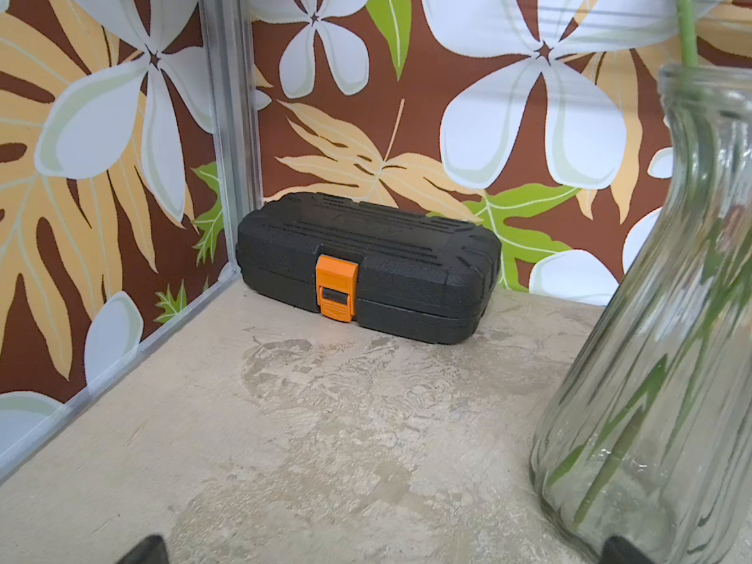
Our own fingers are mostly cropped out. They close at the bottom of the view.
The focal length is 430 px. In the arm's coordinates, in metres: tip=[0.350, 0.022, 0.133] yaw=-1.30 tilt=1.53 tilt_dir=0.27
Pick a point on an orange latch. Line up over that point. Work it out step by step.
Orange latch: pixel (336, 287)
Going straight down, the gripper lands: below the image
Gap right in the image ≈ -0.036 m
Gap up in the image ≈ 0.283 m
Image right, in the arm's axes = (cos(yaw), sin(yaw)) = (cos(-1.30), sin(-1.30)) = (0.267, -0.964)
Image up, in the arm's axes = (-sin(yaw), cos(yaw)) = (0.964, 0.267)
Move = gap right * image right + gap up * image up = -0.036 * (0.267, -0.964) + 0.283 * (0.964, 0.267) = (0.263, 0.110) m
New position = tip + move = (0.350, 0.022) + (0.263, 0.110) = (0.613, 0.132) m
Length of the move = sqrt(0.263^2 + 0.110^2) = 0.285 m
Lined up to begin with (within 0.02 m)? 0.285 >= 0.02, so no
